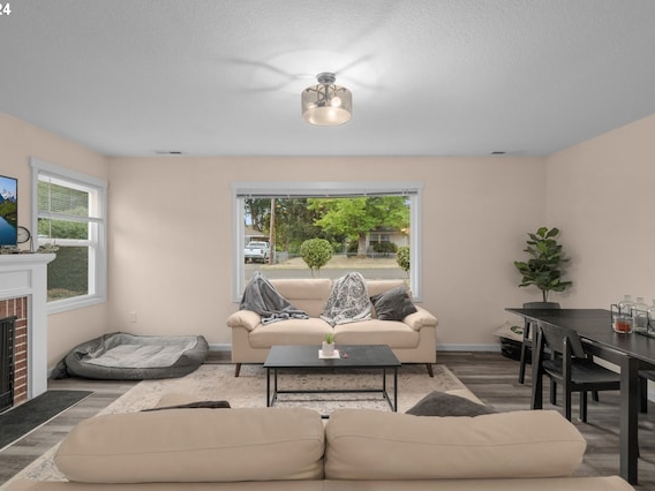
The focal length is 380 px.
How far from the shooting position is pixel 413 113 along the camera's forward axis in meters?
3.39

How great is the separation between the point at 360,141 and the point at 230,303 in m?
2.64

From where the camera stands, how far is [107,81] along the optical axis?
2710 mm

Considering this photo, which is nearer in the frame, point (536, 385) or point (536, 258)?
point (536, 385)

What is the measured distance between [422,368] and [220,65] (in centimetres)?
356

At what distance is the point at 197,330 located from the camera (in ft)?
16.3

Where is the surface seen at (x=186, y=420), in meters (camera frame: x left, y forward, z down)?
(0.39, 1.05, 0.48)

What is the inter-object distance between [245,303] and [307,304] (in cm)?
76

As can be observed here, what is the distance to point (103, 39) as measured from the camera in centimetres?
216

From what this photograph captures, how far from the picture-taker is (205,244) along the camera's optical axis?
5.00 meters

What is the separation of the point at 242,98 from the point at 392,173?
8.25 ft

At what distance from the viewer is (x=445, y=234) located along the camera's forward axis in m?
5.02

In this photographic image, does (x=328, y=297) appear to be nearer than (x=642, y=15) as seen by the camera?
No

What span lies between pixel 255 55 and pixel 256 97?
0.67 metres

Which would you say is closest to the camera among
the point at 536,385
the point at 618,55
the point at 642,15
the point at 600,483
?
the point at 600,483

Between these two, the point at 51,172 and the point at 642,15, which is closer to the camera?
the point at 642,15

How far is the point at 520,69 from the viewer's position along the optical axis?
2541 mm

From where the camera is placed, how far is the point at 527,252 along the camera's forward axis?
5000mm

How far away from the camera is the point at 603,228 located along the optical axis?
4.04 meters

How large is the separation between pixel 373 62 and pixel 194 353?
341 centimetres

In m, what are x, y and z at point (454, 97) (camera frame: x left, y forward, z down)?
(-1.00, 3.02, -1.17)

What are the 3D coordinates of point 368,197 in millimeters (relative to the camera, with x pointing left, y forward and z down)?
(-548, 5125, -638)

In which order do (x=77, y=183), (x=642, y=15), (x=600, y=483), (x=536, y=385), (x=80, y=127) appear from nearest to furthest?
1. (x=600, y=483)
2. (x=642, y=15)
3. (x=536, y=385)
4. (x=80, y=127)
5. (x=77, y=183)
